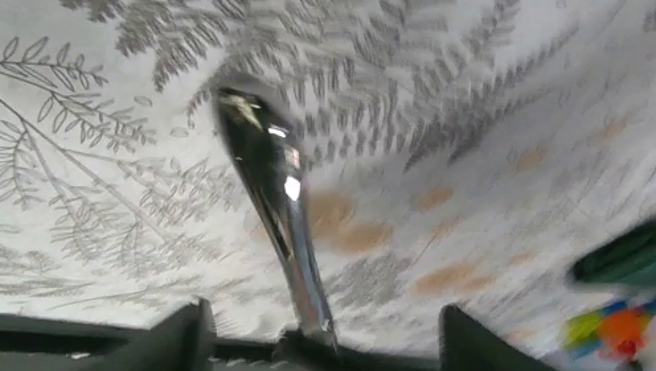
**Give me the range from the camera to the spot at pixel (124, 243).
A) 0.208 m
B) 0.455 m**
A

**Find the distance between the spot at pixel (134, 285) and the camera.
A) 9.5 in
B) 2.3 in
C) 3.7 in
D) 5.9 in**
A

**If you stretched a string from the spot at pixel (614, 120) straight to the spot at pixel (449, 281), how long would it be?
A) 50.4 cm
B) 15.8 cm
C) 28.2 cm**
B

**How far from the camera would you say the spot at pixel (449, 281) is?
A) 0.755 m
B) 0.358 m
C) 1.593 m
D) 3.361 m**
B

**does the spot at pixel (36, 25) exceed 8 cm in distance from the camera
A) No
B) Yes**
B

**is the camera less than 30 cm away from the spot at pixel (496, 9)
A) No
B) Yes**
B

